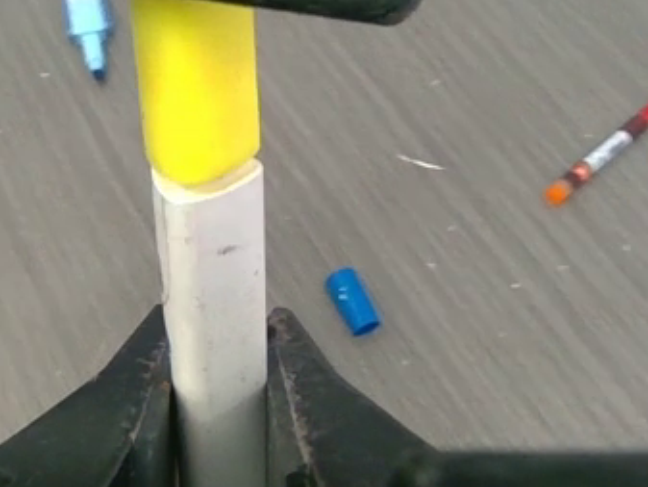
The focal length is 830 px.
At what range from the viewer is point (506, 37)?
50.3 cm

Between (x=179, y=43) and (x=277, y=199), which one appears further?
(x=277, y=199)

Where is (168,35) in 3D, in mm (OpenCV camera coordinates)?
(-15, -20, 80)

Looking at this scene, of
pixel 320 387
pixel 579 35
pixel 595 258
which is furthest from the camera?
pixel 579 35

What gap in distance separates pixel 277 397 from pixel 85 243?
1.122 ft

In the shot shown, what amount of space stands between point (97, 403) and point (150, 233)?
1.111 ft

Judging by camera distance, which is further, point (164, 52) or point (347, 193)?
point (347, 193)

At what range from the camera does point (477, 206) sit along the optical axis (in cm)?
44.8

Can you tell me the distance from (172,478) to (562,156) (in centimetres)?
39.8

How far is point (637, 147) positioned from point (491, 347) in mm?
149

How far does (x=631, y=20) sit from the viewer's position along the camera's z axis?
0.515 m

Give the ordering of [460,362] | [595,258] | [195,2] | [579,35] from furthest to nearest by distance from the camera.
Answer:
[579,35] → [595,258] → [460,362] → [195,2]

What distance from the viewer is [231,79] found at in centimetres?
8.7

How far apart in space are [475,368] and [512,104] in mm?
160

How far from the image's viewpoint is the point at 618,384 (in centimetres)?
40.8

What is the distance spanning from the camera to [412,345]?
0.410 metres

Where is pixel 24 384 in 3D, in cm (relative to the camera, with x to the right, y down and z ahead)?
(-14.3, 6.7, 38.6)

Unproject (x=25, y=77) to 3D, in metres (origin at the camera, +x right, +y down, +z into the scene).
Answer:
(-0.174, -0.097, 0.469)

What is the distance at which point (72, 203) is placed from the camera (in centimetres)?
43.3

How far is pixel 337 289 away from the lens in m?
0.408

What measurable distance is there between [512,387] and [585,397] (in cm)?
3.4

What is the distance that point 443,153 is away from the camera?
462 mm

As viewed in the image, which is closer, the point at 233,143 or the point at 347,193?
the point at 233,143
